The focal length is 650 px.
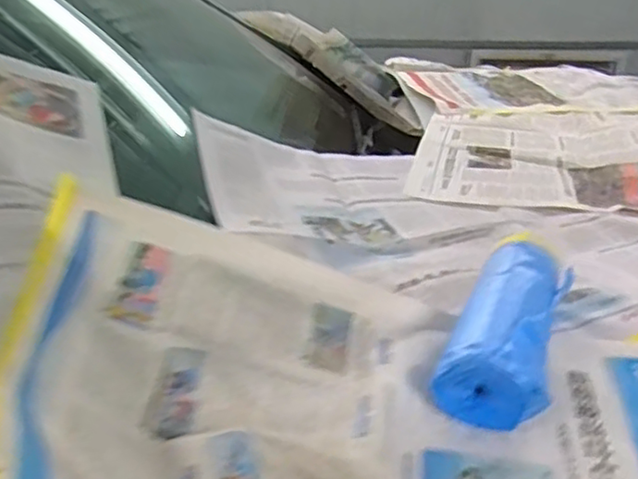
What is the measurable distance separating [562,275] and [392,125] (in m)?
0.703

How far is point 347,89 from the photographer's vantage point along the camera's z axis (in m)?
1.247

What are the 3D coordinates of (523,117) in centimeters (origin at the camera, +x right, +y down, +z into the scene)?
(39.3, -23.3, 125.4)

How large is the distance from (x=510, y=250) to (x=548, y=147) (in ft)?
1.715

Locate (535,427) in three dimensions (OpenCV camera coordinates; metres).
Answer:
(0.165, 0.143, 0.497)

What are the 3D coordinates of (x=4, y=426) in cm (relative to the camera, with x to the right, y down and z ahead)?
(-20.7, 12.3, 43.1)

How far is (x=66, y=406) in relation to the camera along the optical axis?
1.433 ft

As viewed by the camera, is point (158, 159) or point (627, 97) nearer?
point (627, 97)

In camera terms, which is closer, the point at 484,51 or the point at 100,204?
the point at 100,204

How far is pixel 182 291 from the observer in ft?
1.802

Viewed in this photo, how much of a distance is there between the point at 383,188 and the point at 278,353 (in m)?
0.446

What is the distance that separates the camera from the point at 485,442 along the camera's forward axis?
0.486 metres

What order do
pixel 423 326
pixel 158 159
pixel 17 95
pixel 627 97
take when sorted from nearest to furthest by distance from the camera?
pixel 423 326 → pixel 17 95 → pixel 627 97 → pixel 158 159

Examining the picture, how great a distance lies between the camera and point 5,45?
197.4cm

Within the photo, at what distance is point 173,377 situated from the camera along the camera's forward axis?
507 millimetres

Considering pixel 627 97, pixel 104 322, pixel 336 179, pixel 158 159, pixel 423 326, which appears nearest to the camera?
pixel 104 322

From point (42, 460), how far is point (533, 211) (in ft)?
2.153

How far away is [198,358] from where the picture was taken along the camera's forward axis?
51.5 cm

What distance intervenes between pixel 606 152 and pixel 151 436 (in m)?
0.856

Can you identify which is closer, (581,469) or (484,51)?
(581,469)

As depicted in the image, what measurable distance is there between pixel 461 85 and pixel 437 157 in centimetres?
47.8

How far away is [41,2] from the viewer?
2032 millimetres

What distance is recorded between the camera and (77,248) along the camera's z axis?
1.749 ft
